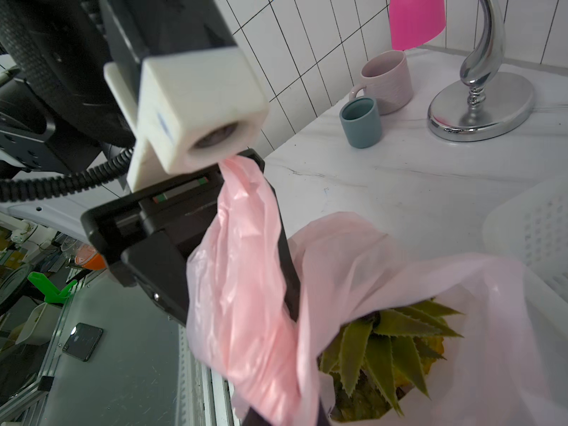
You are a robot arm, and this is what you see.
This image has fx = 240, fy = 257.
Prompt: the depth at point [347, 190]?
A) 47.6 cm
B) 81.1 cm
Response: A

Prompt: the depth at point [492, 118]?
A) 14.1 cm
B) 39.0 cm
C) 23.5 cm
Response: B

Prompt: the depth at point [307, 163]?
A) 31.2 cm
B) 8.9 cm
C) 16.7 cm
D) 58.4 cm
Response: D

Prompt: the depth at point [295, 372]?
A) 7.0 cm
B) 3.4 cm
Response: A

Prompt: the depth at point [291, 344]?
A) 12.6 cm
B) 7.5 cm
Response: B

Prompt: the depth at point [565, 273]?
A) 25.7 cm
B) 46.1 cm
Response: A

